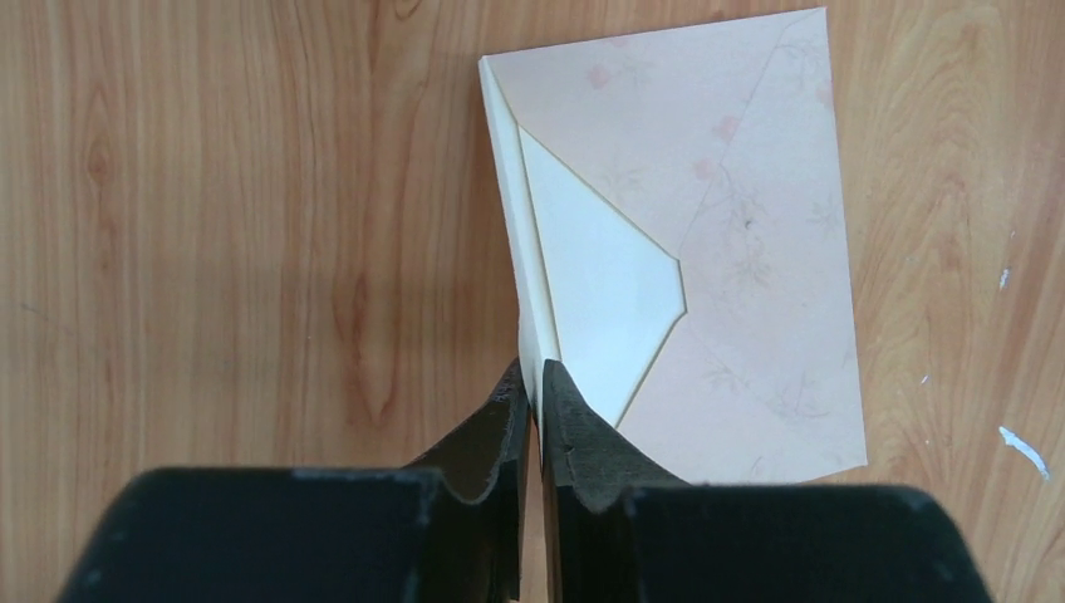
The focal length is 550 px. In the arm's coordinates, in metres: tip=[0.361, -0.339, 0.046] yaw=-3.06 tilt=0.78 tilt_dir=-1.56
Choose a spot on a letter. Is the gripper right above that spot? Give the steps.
Letter: pixel (604, 283)
Spot straight below the gripper: (530, 348)
Offset right in the picture ≈ 0.023 m
Offset up in the picture ≈ 0.021 m
Picture right, in the arm's axes = (cos(yaw), sin(yaw)) = (cos(-3.06), sin(-3.06)) = (-0.997, -0.082)
Picture up, in the arm's axes = (-sin(yaw), cos(yaw)) = (0.082, -0.997)
Move = offset right × picture right + offset up × picture up = 0.023 × (-0.997, -0.082) + 0.021 × (0.082, -0.997) = (-0.021, -0.023) m
Goal = tip + move = (0.361, -0.339) + (-0.021, -0.023) = (0.340, -0.362) m
Distance to move = √((-0.021)² + (-0.023)²) = 0.031 m
Lined up (within 0.02 m)? 0.031 ≥ 0.02, so no
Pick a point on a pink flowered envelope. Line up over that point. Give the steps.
Pink flowered envelope: pixel (754, 202)
Spot straight below the gripper: (530, 348)
Offset right in the picture ≈ 0.074 m
Offset up in the picture ≈ 0.048 m
Picture right, in the arm's axes = (cos(yaw), sin(yaw)) = (cos(-3.06), sin(-3.06)) = (-0.997, -0.082)
Picture up, in the arm's axes = (-sin(yaw), cos(yaw)) = (0.082, -0.997)
Move = offset right × picture right + offset up × picture up = 0.074 × (-0.997, -0.082) + 0.048 × (0.082, -0.997) = (-0.070, -0.054) m
Goal = tip + move = (0.361, -0.339) + (-0.070, -0.054) = (0.291, -0.393) m
Distance to move = √((-0.070)² + (-0.054)²) = 0.088 m
Already lined up (within 0.02 m)? 0.088 ≥ 0.02, so no
